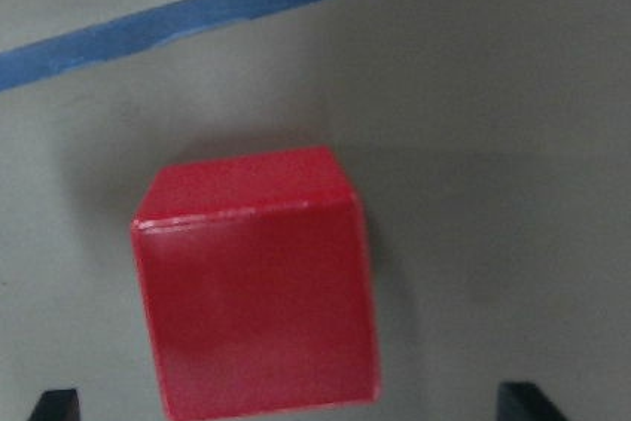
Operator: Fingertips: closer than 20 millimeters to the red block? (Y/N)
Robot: N
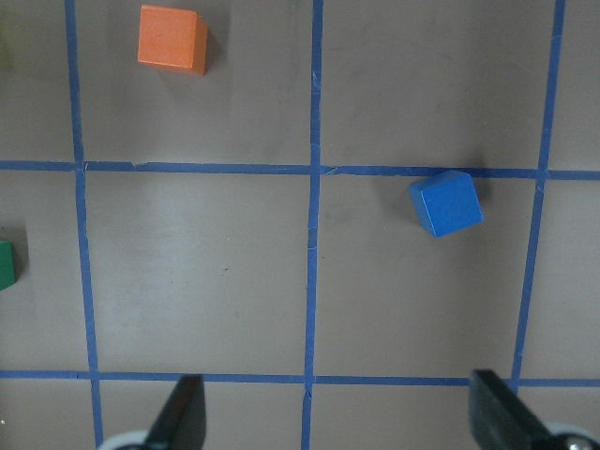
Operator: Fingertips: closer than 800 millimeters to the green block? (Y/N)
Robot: Y
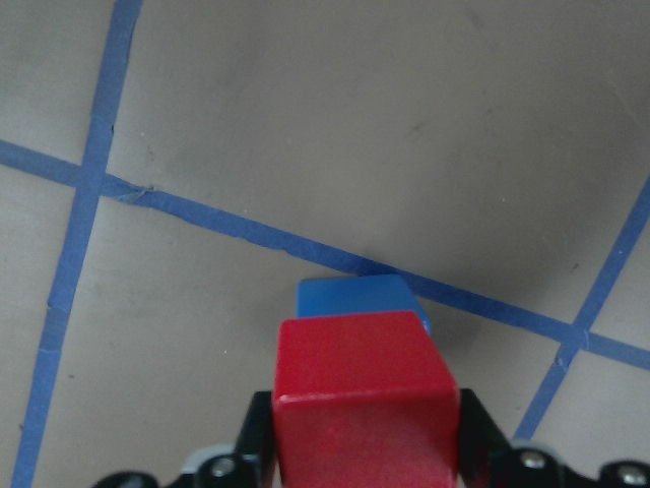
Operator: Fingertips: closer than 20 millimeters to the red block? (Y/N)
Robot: N
